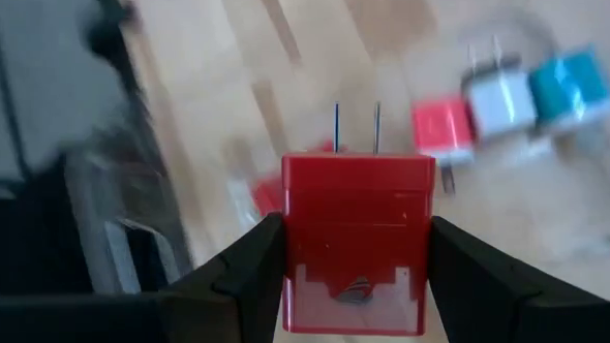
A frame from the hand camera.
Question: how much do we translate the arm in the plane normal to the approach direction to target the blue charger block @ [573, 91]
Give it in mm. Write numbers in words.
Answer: right one hundred eight millimetres / up thirty-six millimetres

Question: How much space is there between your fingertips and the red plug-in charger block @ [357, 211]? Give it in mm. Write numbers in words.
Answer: fourteen millimetres

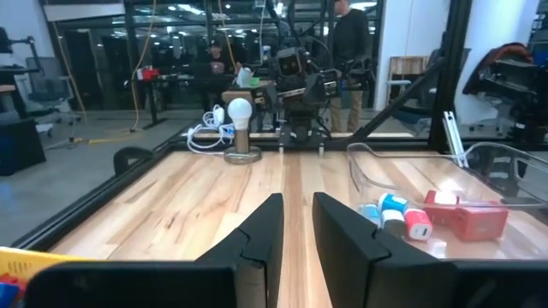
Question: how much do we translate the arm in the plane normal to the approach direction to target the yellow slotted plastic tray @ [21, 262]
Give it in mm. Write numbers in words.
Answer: left two hundred eighty-one millimetres / down one hundred fifty millimetres

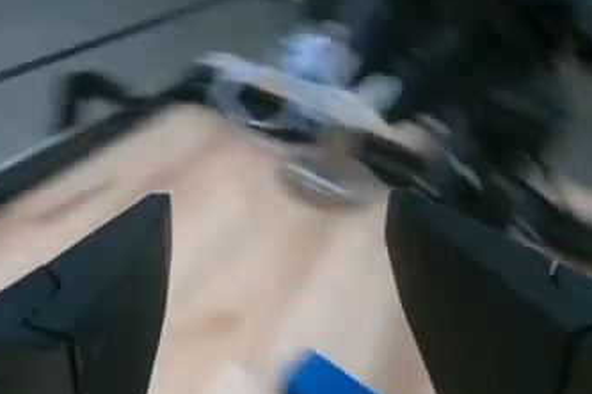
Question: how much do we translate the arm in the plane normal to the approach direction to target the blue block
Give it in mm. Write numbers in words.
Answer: right forty-seven millimetres / down two hundred forty millimetres

